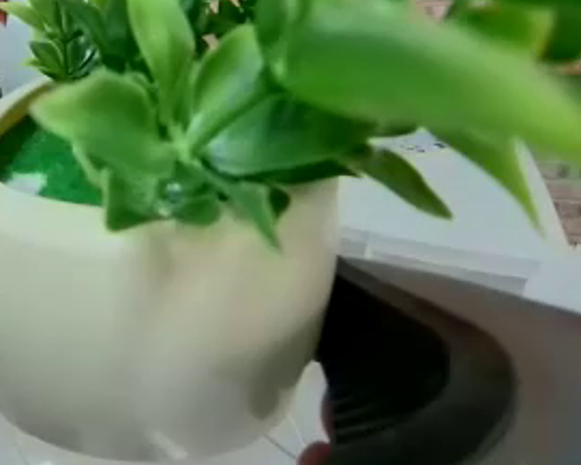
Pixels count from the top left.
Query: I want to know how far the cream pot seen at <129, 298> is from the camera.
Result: 5.6 cm
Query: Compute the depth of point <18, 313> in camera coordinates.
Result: 5.3 cm
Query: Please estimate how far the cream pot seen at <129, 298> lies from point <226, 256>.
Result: 2.0 cm
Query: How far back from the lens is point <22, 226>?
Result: 4.9 cm
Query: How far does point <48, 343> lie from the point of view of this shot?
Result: 5.6 cm
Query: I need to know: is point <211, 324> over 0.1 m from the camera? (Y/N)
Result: N
